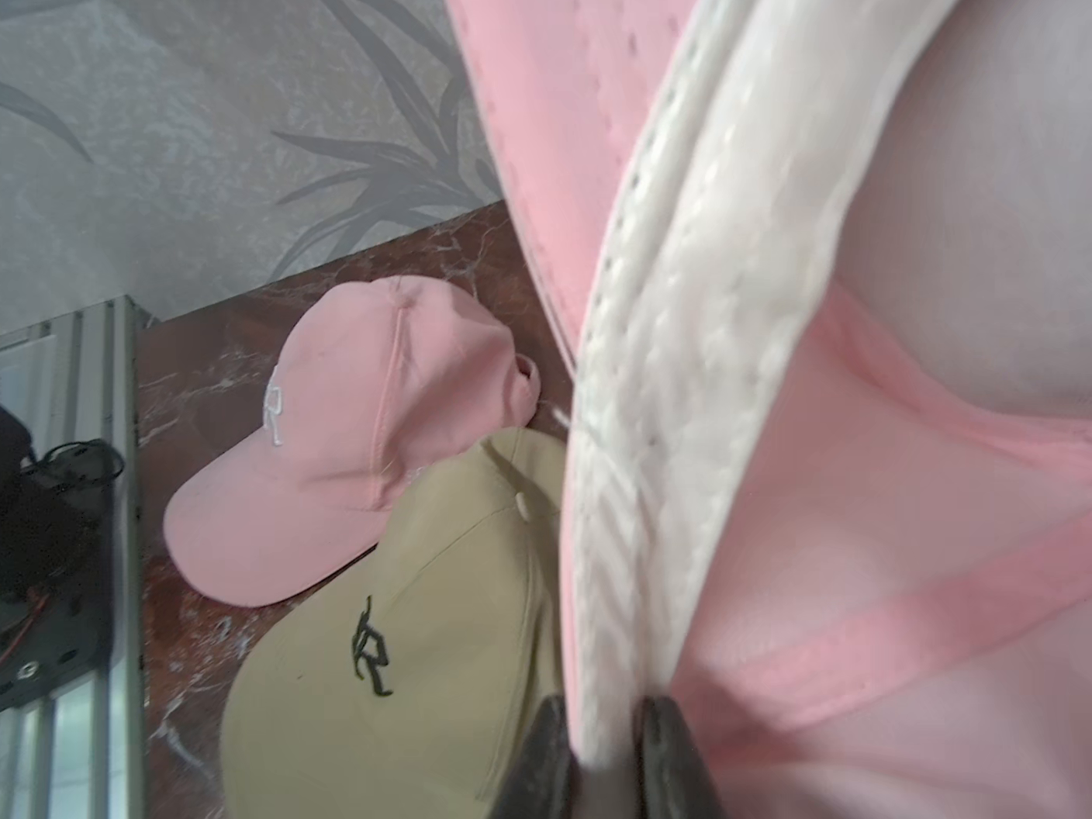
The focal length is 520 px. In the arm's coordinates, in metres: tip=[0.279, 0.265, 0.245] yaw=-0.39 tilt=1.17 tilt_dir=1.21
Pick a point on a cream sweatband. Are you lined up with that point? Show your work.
Cream sweatband: at (682, 354)
Where the gripper would land if lowered straight down: (608, 717)
Error right in the picture ≈ 0.013 m
Error up in the picture ≈ 0.026 m
Picture right, in the arm's axes = (cos(yaw), sin(yaw)) = (cos(-0.39), sin(-0.39)) = (0.925, -0.380)
Picture up, in the arm's axes = (-sin(yaw), cos(yaw)) = (0.380, 0.925)
Move = error right · picture right + error up · picture up = 0.013 · (0.925, -0.380) + 0.026 · (0.380, 0.925) = (0.022, 0.019) m
New position = tip + move = (0.279, 0.265) + (0.022, 0.019) = (0.301, 0.284) m
Length of the move = √(0.022² + 0.019²) = 0.029 m
Lined up (within 0.02 m)? 0.029 ≥ 0.02, so no
